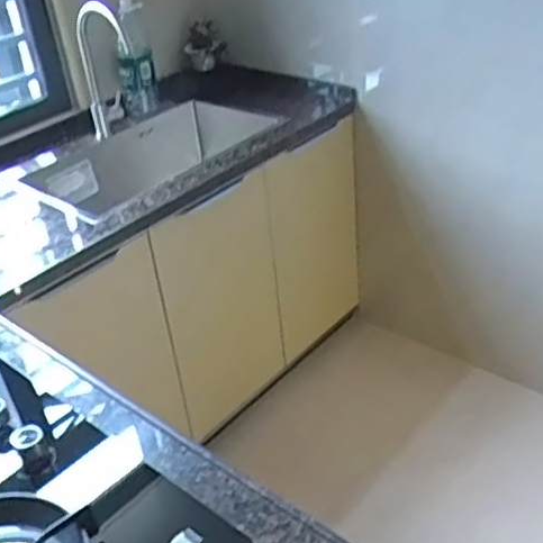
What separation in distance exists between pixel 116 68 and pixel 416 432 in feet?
4.214

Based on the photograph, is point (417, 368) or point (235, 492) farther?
point (417, 368)

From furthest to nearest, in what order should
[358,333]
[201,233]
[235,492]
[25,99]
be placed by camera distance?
1. [358,333]
2. [25,99]
3. [201,233]
4. [235,492]

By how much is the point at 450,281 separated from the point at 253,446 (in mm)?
748

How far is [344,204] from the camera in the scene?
5.913 feet

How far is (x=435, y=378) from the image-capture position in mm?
2045

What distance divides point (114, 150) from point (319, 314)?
753 millimetres

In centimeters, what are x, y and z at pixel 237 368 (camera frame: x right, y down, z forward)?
(-9.3, 26.7, 194.0)

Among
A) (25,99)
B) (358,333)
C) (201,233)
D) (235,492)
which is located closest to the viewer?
(235,492)

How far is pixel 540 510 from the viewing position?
71.81 inches

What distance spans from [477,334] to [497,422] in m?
0.241

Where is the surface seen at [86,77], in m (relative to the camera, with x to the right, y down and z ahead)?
(-0.458, -0.480, 1.718)

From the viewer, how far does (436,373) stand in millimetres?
2061

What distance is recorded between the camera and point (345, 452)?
2.027 metres

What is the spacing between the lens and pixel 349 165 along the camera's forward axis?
5.595 feet

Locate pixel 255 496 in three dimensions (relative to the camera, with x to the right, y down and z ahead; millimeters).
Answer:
(-19, 277, 868)

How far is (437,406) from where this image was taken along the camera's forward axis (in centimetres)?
200.1

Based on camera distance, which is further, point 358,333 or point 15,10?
point 358,333

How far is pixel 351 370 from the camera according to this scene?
6.606 feet

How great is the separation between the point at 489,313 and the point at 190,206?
860mm

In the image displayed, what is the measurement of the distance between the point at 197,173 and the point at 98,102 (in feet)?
1.231

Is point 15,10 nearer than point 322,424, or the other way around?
point 15,10

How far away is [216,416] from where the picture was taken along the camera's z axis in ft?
6.380
